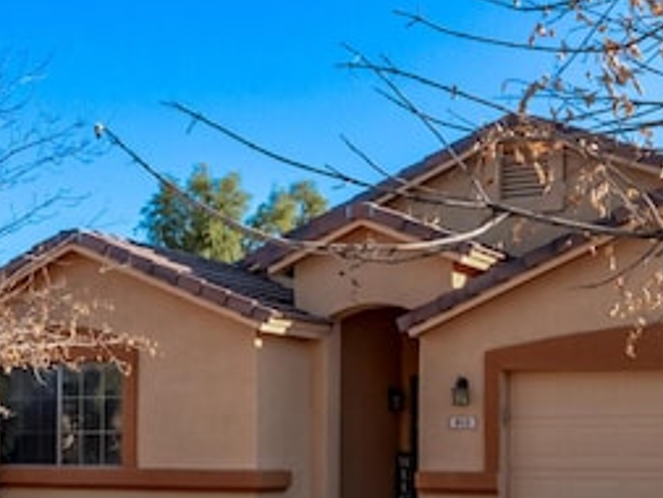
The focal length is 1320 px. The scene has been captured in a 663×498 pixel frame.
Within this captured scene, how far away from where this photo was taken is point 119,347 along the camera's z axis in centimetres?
1585

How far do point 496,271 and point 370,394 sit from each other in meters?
3.35

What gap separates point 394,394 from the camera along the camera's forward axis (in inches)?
679

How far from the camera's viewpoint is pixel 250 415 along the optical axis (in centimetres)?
1475

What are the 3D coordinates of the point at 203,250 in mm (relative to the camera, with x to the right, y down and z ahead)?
(-3537, 68, 37783)

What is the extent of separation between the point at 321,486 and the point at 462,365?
2.42m

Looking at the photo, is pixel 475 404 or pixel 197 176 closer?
pixel 475 404

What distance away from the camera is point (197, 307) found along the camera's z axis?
15287 millimetres

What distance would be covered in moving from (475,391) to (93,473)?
4.71m

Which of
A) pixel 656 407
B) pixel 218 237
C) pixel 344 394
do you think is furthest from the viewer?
pixel 218 237

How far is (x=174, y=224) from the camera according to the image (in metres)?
38.5

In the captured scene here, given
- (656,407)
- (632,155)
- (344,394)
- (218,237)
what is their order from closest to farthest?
(632,155), (656,407), (344,394), (218,237)

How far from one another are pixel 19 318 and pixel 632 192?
32.2 feet

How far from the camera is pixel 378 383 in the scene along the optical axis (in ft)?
55.7

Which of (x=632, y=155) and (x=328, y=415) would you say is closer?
(x=632, y=155)

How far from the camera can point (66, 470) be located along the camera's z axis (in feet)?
52.6

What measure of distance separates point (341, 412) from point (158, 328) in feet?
7.88

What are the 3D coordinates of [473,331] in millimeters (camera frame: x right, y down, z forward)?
(1561, 911, 14497)

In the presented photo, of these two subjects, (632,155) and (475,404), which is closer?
(632,155)

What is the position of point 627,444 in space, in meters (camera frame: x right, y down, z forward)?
(3.10, 2.05, 13.49)

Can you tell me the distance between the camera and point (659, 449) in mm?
13295

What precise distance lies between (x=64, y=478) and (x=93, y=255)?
266 centimetres

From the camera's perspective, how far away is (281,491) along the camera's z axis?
49.0 ft
